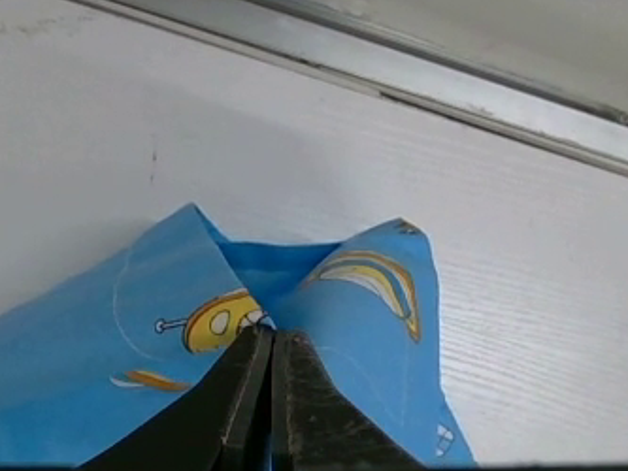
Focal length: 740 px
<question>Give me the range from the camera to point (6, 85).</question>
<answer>About 33.5cm</answer>
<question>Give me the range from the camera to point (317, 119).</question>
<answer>About 36.8cm</answer>
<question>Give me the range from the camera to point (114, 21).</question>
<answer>About 35.2cm</answer>
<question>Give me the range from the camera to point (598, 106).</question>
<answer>About 40.9cm</answer>
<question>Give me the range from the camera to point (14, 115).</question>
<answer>About 33.4cm</answer>
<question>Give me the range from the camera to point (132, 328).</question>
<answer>About 28.6cm</answer>
